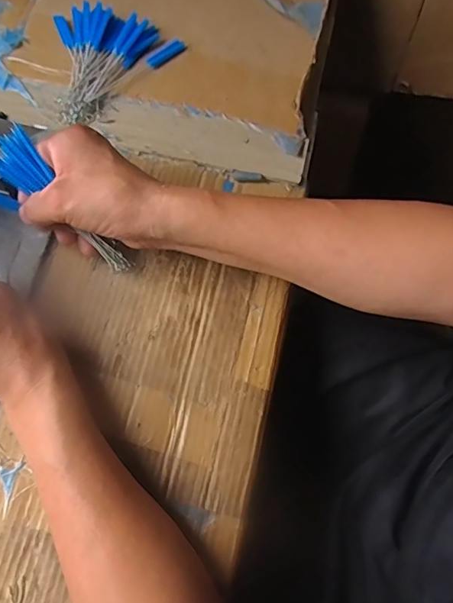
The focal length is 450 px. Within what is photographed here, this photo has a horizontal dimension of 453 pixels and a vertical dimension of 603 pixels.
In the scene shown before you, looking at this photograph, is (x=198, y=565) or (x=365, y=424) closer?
(x=198, y=565)

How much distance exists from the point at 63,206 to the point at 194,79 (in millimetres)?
227

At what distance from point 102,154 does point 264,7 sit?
0.948 ft

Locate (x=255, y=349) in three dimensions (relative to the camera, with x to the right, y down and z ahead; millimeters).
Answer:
(23, 41, 381)

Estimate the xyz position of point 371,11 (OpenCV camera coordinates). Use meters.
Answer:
(0.176, -0.354, 0.598)

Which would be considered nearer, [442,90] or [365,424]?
[365,424]

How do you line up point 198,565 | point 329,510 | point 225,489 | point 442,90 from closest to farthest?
point 198,565 → point 225,489 → point 329,510 → point 442,90

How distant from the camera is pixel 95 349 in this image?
1.202 ft

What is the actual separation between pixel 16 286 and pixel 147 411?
0.153m

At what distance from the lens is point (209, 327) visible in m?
0.383

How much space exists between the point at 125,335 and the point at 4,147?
173 millimetres

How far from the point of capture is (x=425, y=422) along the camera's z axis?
0.463 m

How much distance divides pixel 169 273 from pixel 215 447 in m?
0.153

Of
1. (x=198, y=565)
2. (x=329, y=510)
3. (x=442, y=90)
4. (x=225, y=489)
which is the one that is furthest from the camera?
(x=442, y=90)

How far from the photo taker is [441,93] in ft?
2.154

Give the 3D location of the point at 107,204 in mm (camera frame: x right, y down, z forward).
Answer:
(-85, -67, 318)

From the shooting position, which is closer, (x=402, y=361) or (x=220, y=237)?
(x=220, y=237)

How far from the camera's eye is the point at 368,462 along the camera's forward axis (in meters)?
0.466

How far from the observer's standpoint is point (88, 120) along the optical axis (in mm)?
437

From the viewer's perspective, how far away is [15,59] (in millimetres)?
457

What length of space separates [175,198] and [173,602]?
263 millimetres

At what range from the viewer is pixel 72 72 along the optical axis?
448 mm

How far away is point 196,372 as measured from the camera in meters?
0.369
